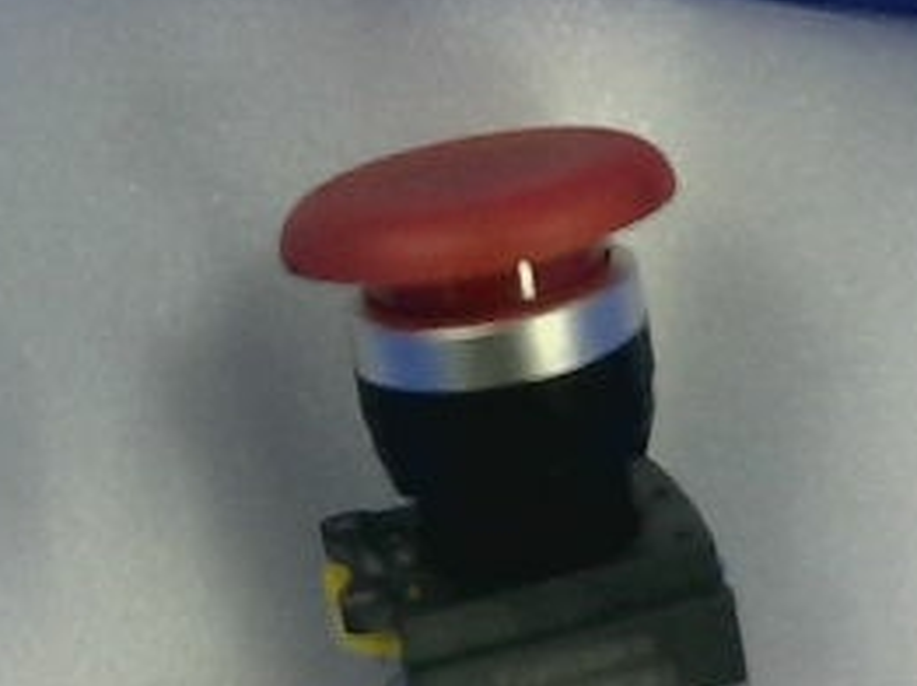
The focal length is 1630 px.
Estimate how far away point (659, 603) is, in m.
0.154
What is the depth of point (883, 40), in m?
0.183
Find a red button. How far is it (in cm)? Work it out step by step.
Location: (460, 222)
Edge pixels: (281, 248), (666, 199)
Apparent size = √((666 - 281)² + (248 - 199)²) = 388 px
Real size ≈ 3.8 cm
Depth = focal length × real size / apparent size = 1630 × 3.8 / 388 = 16.0 cm
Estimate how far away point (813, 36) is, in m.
0.182
